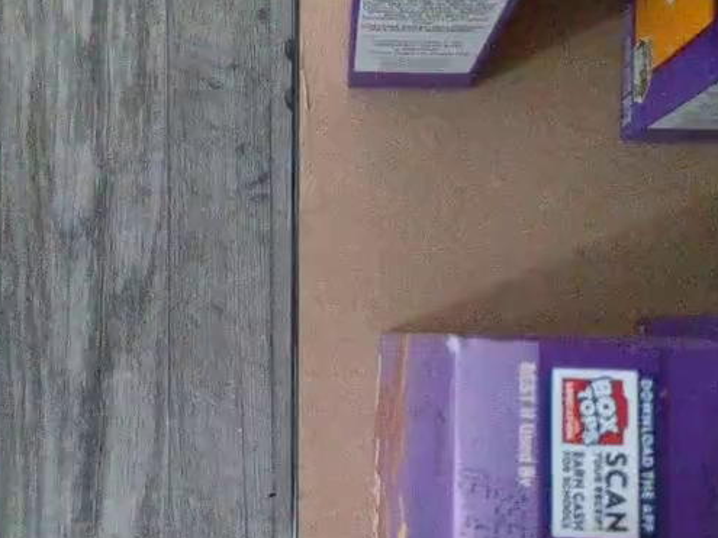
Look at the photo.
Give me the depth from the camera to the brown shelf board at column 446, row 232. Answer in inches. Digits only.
13.2
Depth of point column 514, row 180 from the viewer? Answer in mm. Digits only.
336
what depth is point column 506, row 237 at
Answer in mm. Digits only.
335
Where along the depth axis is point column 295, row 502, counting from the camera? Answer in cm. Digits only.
33.2
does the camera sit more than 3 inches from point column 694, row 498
Yes
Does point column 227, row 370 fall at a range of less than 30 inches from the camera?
Yes
